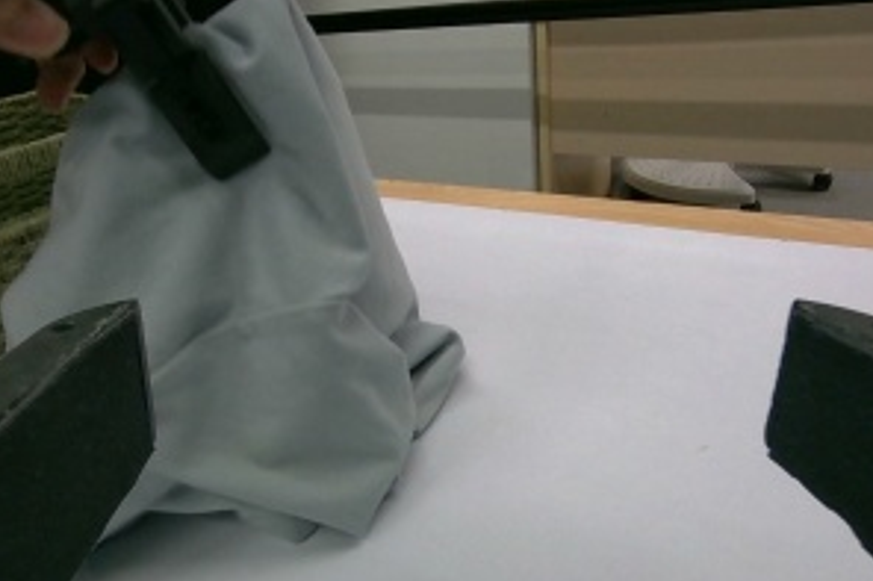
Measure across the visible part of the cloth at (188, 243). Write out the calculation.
True size ≈ 17.9 cm
Edge pixels: (109, 85), (330, 526)
Size in the image = sqrt((330 - 109)^2 + (526 - 85)^2) = 493 px
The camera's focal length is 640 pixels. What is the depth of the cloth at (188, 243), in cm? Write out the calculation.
Depth = focal length * true size / size in the image = 640 * 17.9 / 493 = 23.2 cm
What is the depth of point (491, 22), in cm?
121.2
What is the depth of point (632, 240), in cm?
44.3
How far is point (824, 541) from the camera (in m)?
0.219
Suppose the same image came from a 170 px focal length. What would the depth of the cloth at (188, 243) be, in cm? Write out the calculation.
Depth = focal length * true size / size in the image = 170 * 17.9 / 493 = 6.2 cm
